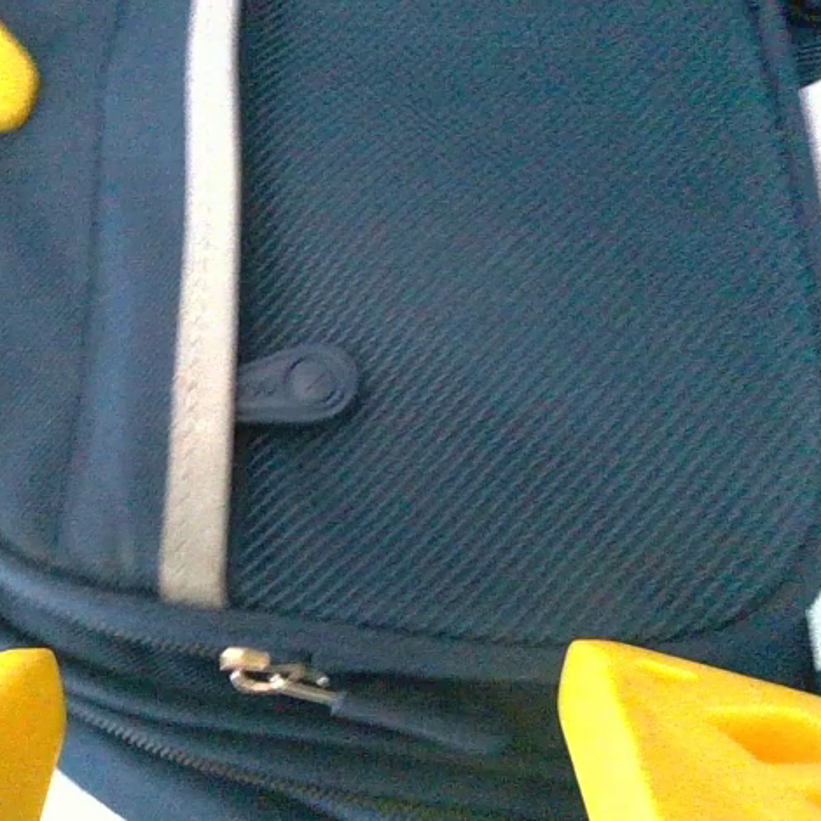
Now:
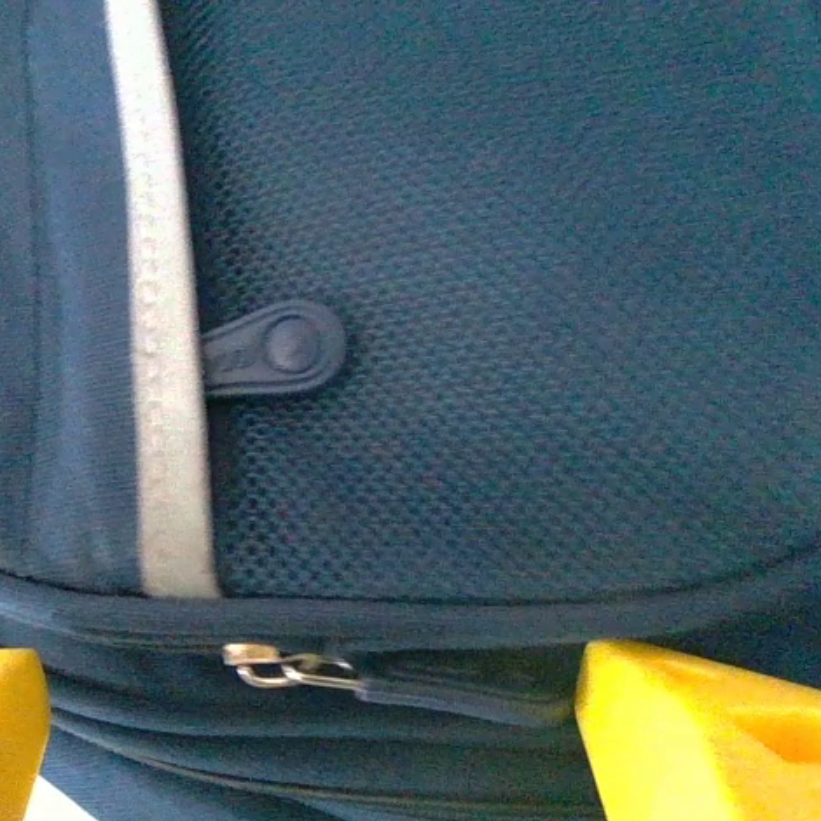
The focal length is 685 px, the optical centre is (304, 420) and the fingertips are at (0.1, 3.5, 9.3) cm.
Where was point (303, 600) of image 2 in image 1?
[298, 617]
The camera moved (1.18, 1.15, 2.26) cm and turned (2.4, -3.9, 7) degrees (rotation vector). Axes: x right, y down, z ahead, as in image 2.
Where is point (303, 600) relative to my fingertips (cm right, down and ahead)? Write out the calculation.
Same point in image 1: (298, 617)
Lens distortion: small
Corrected for the turn = (298, 617) rotated by (-2.4, 3.9, -7) degrees = (371, 645)
Shift in x = 371 - 303 = 68 px
Pixels from centre = 371 - 304 = 67 px
Depth = (focal length · move right - pixels from centre · move ahead) / shift = (685 · 1.18 - 67 · 2.26) / 68 = (808.3 - 151.42) / 68 = 656.88 / 68 = 9.7 cm
Right of the camera = (x - centre x) · depth / focal length = (303 - 304) · 9.7 / 685 = 0.0 cm
Down from the camera = (y - centre y) · depth / focal length = (600 - 420) · 9.7 / 685 = 2.5 cm
From the fingertips = (right, down, depth) - fingertips = (0.0, 2.5, 9.7) - (0.1, 3.5, 9.3) = (-0.1, -1.0, 0.4) cm
Between the fingers? maybe
